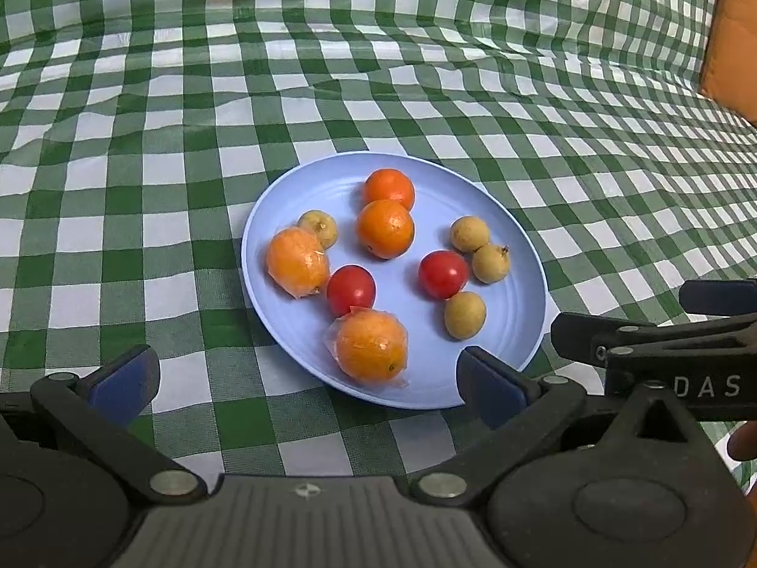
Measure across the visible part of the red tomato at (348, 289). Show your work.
Actual size ~ 2.8 cm
Edge pixels: (326, 296), (373, 282)
Size in pixels = sqrt((373 - 326)**2 + (296 - 282)**2) = 49 px
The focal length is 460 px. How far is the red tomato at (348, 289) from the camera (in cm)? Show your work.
Distance = focal length * actual size / size in pixels = 460 * 2.8 / 49 = 26.3 cm
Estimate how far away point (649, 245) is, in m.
0.358
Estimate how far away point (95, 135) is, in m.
0.346
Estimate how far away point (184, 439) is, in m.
0.206
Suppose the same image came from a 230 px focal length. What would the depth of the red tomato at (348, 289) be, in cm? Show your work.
Distance = focal length * actual size / size in pixels = 230 * 2.8 / 49 = 13.1 cm
